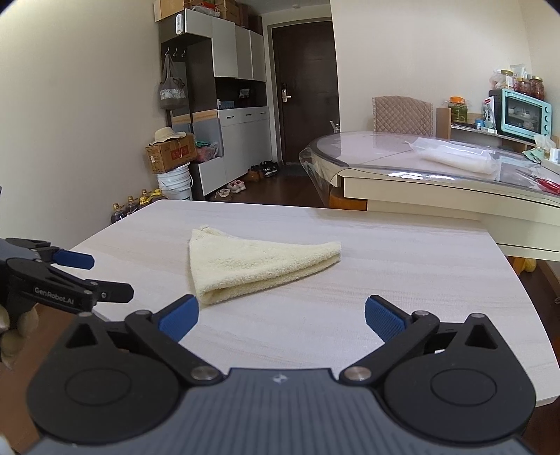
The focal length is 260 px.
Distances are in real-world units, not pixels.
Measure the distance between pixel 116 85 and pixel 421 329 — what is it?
7.598 ft

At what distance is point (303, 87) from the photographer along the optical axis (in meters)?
3.09

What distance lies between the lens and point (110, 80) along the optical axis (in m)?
1.43

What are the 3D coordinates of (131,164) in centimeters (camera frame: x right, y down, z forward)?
(-123.5, -60.0, 183.7)

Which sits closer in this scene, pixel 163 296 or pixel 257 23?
pixel 163 296

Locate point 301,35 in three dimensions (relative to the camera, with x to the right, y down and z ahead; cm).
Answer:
(28.3, -272.8, 273.3)

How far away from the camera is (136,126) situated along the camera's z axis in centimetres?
180.3

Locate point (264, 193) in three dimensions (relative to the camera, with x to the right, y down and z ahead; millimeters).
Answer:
(-165, -450, 2644)

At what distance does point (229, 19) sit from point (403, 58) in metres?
1.95

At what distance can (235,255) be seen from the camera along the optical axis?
1.120ft

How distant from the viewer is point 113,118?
1.57 meters

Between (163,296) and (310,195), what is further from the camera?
(310,195)

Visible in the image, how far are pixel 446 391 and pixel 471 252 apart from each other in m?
0.38

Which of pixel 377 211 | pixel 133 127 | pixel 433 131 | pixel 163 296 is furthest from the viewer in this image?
pixel 133 127

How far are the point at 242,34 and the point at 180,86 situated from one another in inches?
44.08

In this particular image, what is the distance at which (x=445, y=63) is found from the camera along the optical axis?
123.4cm

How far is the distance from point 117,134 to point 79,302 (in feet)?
6.80

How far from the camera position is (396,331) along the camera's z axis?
9.5cm

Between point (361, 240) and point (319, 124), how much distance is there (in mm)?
3232

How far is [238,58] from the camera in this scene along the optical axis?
2387mm

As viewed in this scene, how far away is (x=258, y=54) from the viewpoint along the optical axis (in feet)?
8.87

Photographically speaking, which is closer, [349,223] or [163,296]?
[163,296]

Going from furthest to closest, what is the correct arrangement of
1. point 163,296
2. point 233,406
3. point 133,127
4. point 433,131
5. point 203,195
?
1. point 203,195
2. point 133,127
3. point 433,131
4. point 163,296
5. point 233,406
